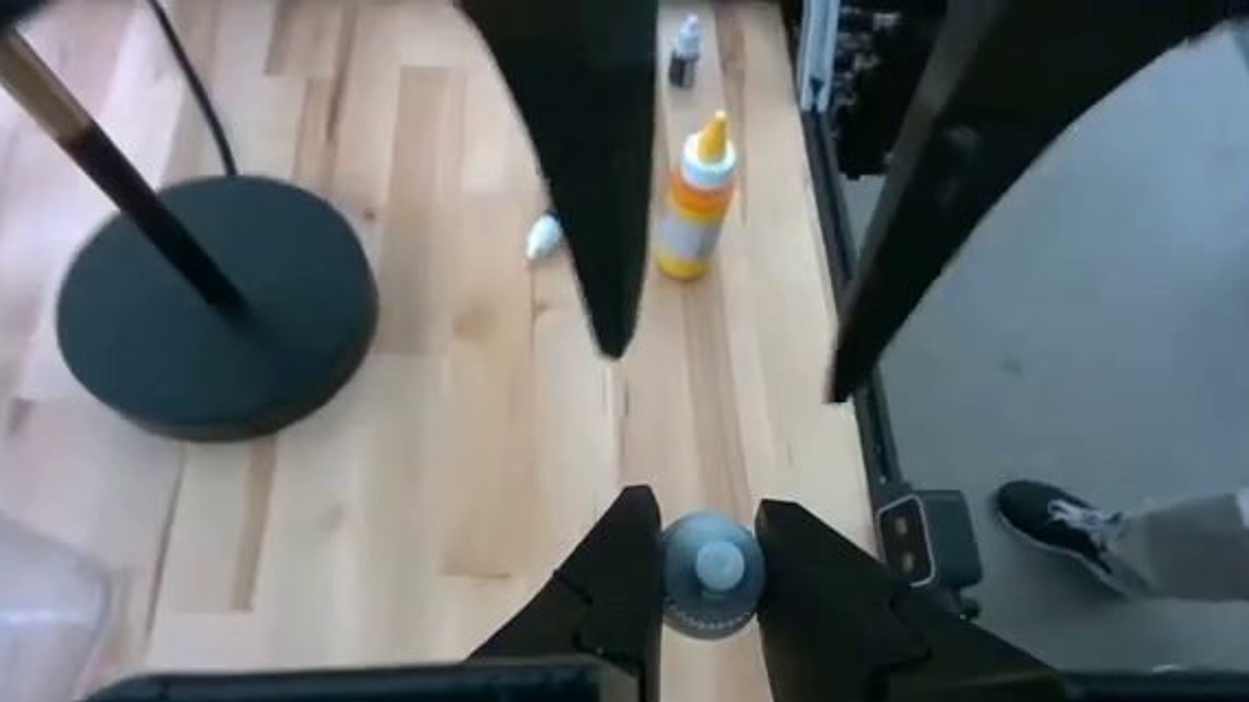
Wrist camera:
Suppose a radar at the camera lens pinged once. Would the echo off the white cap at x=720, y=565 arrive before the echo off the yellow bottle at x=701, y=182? yes
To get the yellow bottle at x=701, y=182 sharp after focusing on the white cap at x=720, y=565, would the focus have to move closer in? no
